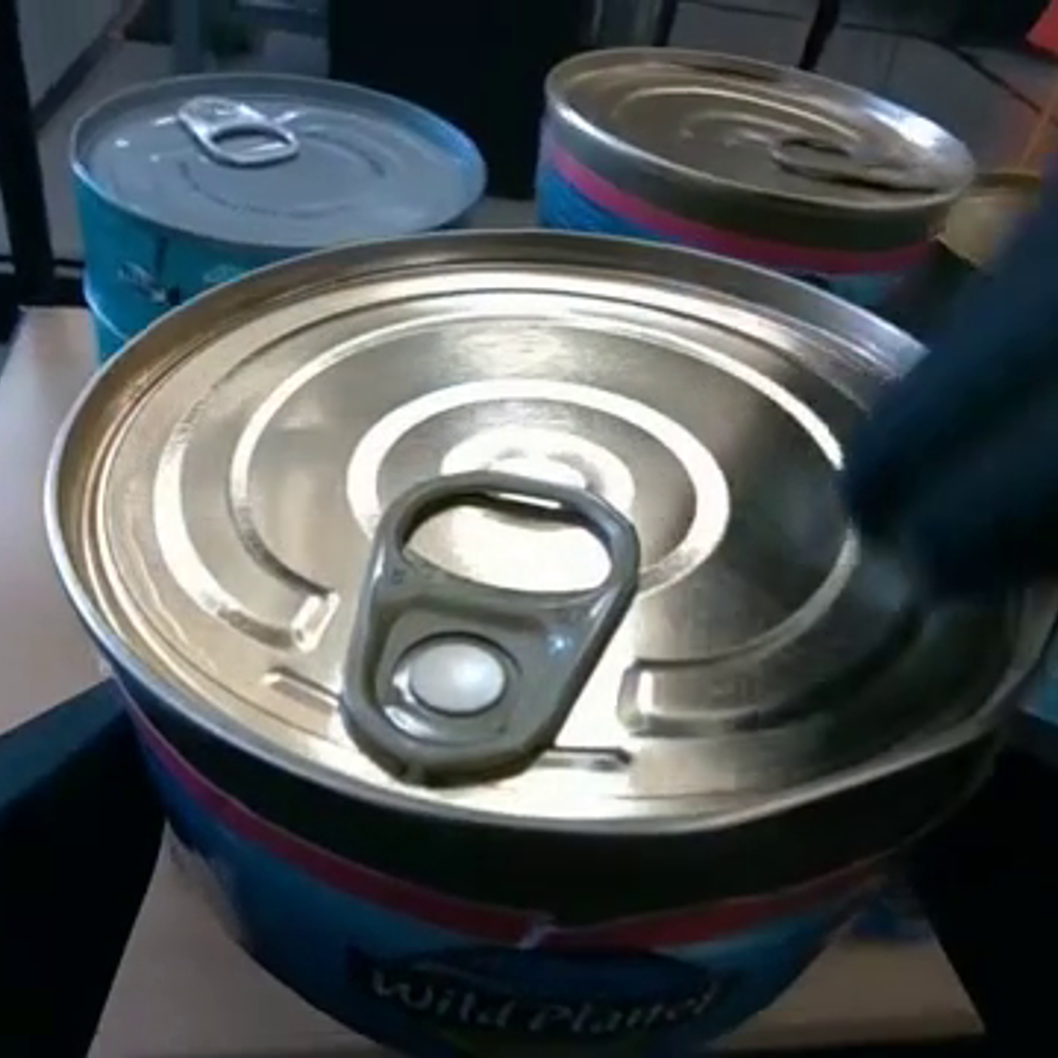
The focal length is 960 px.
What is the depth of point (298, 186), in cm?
19.8
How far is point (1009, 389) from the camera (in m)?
0.060
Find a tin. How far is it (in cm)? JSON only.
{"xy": [515, 615], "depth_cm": 7.5}
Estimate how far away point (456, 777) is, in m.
0.064
